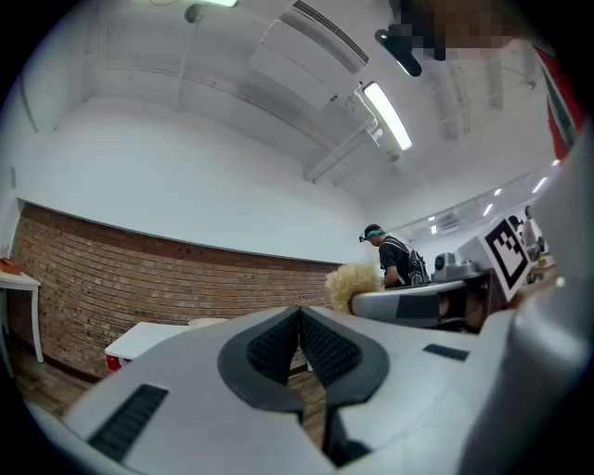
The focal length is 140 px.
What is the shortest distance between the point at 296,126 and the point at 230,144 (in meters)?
0.98

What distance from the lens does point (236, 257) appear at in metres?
1.40

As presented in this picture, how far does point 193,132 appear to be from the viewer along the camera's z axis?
127.1cm

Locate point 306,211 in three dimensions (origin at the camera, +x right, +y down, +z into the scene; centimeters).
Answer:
(14.7, -40.2, 209.5)

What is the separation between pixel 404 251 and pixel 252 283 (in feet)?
4.68

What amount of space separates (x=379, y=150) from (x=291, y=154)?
1681 mm

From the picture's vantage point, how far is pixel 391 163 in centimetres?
251.7

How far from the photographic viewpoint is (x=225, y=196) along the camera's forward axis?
137.7 cm

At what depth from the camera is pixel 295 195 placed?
6.714ft

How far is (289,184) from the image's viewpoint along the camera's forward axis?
80.27 inches

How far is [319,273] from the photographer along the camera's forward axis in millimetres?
2068

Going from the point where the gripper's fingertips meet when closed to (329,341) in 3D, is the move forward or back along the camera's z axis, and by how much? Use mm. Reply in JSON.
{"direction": "back", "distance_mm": 40}

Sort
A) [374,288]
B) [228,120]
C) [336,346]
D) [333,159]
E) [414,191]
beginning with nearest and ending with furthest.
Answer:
[336,346], [374,288], [228,120], [333,159], [414,191]

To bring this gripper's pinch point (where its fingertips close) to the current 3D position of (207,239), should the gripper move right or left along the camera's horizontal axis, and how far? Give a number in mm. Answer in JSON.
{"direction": "left", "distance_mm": 823}

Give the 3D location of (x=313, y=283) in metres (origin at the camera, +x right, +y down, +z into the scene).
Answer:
(0.232, 0.659, 1.941)

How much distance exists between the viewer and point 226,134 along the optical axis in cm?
158.6

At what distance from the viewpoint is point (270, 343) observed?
72 millimetres

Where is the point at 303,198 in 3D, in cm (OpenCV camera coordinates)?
(9.3, -60.0, 212.9)

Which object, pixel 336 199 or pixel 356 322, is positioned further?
pixel 336 199

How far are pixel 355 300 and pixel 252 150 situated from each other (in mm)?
2241

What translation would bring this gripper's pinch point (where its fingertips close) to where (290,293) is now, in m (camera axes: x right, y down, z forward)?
(-0.084, 0.648, 1.565)

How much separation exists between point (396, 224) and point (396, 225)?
0.04 m

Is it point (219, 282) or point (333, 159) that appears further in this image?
point (333, 159)

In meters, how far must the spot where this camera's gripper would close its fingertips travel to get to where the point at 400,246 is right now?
1.10

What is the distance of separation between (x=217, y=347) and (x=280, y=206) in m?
1.83

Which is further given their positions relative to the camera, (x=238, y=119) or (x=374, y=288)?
(x=238, y=119)

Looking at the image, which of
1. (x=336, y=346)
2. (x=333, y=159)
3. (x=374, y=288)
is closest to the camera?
(x=336, y=346)
